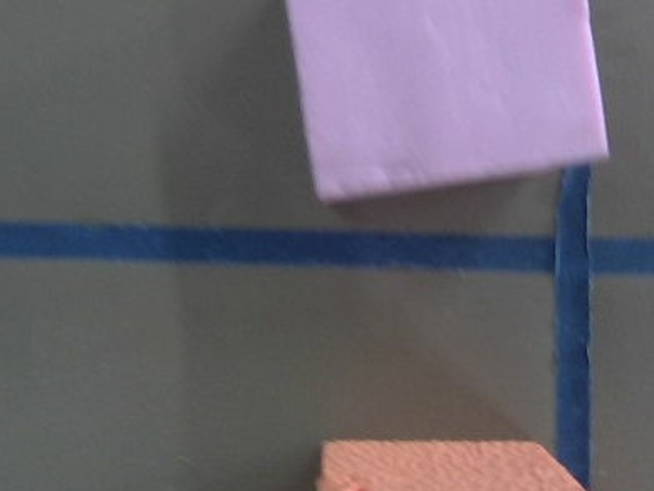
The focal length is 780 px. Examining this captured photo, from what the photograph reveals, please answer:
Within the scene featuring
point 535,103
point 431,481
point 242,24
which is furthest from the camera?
point 242,24

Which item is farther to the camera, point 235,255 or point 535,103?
point 235,255

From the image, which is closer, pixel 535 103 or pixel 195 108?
pixel 535 103

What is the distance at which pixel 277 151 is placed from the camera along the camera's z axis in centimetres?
21.8

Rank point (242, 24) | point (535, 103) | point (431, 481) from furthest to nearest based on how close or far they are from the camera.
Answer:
point (242, 24), point (431, 481), point (535, 103)

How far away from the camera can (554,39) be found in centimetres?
15.3

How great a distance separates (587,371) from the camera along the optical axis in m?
0.217

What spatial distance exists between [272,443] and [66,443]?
0.058 m

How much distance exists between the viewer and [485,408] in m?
0.219

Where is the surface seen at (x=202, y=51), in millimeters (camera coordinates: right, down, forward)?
(-35, -55, 217)

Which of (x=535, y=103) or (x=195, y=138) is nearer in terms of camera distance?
(x=535, y=103)

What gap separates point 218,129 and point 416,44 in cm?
8.1

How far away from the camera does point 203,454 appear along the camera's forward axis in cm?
22.3

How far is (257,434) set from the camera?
222mm

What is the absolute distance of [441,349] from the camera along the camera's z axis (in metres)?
0.219

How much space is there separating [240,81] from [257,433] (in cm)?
9.9

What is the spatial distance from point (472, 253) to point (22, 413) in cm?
13.4

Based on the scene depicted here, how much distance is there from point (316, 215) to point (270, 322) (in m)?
0.033

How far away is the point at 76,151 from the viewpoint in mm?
221

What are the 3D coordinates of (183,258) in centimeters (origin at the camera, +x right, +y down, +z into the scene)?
(-4.0, 0.4, 22.0)

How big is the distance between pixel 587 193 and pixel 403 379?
0.239 ft

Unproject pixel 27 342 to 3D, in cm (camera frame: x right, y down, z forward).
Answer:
(-8.5, 2.7, 22.3)

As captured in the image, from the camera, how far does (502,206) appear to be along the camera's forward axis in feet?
0.708
